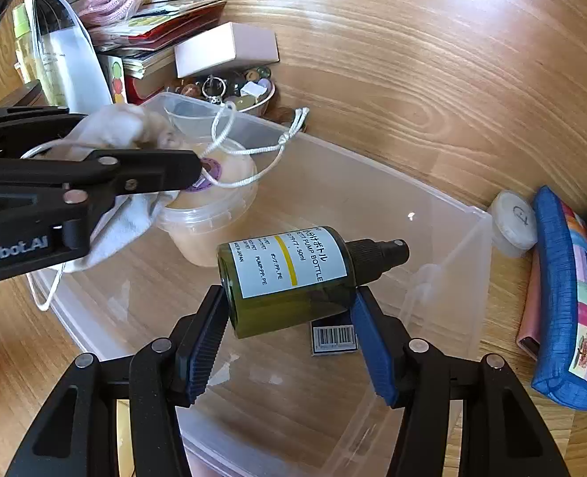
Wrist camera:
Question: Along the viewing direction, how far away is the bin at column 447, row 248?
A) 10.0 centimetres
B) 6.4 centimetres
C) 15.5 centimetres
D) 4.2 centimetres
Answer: C

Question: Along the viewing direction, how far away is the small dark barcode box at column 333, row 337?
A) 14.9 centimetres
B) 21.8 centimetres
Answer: A

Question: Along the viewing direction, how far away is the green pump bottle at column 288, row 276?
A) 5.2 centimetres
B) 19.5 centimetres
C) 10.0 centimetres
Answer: C

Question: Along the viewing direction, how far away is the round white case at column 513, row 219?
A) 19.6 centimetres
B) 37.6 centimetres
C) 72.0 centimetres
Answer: A

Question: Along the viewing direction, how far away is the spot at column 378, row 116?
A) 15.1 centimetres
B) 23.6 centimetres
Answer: B

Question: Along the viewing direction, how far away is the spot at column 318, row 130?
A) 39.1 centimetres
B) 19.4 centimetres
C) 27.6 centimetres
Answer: C

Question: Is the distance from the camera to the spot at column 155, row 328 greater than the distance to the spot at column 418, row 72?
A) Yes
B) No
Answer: B

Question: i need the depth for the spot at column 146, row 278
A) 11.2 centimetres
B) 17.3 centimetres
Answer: B

